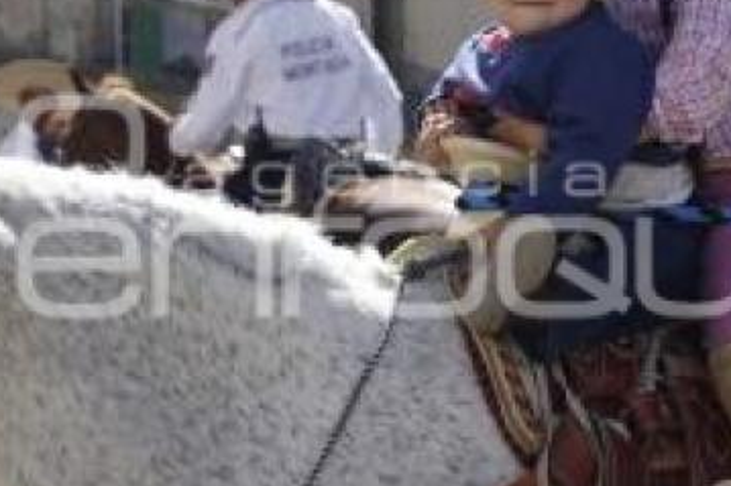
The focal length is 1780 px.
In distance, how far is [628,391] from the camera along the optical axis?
2.93 meters

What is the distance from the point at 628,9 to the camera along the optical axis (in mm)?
3183

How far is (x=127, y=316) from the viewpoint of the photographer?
2.69 metres

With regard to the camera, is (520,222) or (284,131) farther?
(284,131)

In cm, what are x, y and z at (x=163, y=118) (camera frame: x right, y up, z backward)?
(-97, 60, -856)

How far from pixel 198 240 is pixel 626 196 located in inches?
29.5

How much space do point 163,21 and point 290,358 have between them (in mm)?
23680

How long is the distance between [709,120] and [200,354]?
37.4 inches

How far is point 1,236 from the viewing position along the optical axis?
2.63m

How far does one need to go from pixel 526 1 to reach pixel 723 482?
837 mm

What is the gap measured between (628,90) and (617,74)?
30 mm

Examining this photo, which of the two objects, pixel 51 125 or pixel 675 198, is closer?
pixel 675 198

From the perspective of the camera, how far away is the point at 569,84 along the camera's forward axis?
2.85 metres

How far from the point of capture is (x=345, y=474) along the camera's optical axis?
2.69 meters

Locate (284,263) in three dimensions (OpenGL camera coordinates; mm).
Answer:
(-129, -32, -2832)

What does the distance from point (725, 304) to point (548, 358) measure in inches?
12.3

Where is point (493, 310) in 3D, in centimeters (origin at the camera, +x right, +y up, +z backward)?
(20, -10, -281)

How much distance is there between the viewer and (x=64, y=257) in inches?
105

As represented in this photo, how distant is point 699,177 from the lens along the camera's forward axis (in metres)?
3.17

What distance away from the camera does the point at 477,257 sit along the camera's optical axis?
9.32 feet
